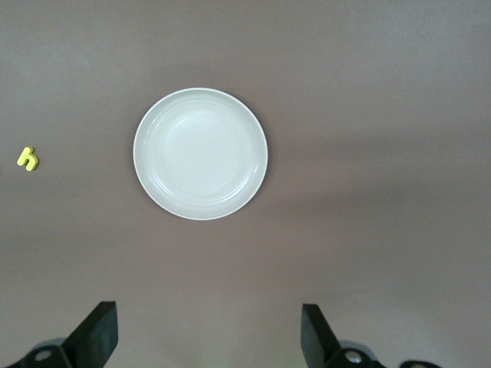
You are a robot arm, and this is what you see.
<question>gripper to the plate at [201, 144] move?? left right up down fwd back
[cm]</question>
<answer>left by 3.4; up by 10.2; forward by 32.9</answer>
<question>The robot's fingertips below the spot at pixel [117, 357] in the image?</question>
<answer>no</answer>
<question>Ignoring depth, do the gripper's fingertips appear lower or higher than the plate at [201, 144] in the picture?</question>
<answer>lower</answer>
